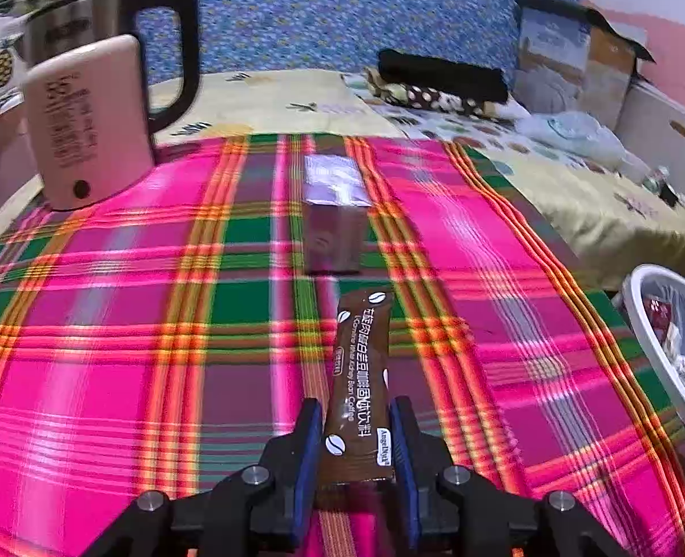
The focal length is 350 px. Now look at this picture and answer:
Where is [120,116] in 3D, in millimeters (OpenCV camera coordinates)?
(-211, -161, 263)

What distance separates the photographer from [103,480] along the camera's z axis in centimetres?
10.9

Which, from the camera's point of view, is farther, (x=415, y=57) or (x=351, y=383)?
(x=415, y=57)

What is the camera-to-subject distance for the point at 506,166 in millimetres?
649

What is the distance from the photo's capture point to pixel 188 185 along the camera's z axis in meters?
0.302

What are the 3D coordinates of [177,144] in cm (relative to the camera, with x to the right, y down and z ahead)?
(-20.2, -16.9, 38.0)

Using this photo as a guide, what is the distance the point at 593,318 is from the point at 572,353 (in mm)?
52

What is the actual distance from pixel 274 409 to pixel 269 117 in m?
0.737

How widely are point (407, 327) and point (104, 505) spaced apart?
179 mm

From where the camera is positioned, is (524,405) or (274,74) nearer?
(524,405)

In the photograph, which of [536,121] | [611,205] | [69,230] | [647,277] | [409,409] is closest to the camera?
[409,409]

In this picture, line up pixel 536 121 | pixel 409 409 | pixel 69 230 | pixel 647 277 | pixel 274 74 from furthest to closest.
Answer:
1. pixel 274 74
2. pixel 536 121
3. pixel 647 277
4. pixel 69 230
5. pixel 409 409

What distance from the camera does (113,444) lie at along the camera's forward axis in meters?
0.123

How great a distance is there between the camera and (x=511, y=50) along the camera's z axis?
1.155m

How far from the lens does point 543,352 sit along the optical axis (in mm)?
183

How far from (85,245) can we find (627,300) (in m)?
0.459

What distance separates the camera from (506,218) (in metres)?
0.302

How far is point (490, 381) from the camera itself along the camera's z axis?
0.166m

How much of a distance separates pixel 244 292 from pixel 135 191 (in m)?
0.196

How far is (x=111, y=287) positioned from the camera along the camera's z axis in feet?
0.646

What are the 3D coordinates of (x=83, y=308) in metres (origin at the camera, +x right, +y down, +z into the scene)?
(-0.166, 0.014, 0.181)

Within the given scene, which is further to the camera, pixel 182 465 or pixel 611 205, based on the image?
pixel 611 205

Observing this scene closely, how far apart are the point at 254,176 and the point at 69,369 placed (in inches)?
9.22
